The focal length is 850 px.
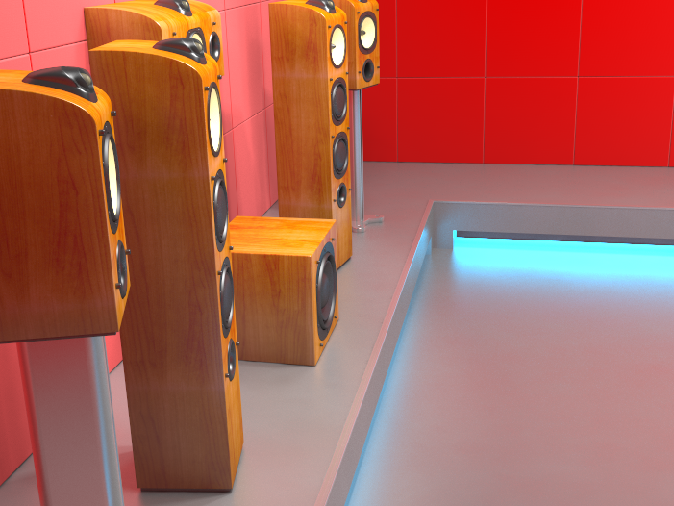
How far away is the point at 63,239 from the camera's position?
1297mm

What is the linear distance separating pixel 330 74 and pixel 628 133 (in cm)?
231

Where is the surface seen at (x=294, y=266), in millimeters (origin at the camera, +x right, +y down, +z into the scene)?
(-126, 41, 2534)

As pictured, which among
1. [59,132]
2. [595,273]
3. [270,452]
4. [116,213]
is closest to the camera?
[59,132]

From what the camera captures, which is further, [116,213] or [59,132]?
[116,213]

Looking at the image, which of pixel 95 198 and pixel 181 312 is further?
pixel 181 312

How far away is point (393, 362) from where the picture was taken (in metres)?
3.19

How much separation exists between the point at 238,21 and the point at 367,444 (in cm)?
193

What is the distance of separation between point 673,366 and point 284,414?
154cm

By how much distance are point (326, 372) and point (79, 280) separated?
4.46 ft

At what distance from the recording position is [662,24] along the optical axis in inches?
178

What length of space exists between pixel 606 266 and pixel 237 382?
2459 mm

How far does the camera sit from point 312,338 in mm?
2599

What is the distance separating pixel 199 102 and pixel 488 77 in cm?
336

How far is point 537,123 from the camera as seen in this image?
4.84 meters

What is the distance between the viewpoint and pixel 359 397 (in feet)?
8.01

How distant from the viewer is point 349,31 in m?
3.56

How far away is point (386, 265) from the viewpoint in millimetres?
3447

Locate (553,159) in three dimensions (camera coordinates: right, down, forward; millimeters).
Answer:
(1228, -535, 4886)

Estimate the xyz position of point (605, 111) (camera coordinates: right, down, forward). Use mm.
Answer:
(1477, -783, 4737)

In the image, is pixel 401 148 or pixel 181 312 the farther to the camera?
pixel 401 148

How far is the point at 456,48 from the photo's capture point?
4.78 m

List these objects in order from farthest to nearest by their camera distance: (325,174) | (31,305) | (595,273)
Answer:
(595,273), (325,174), (31,305)
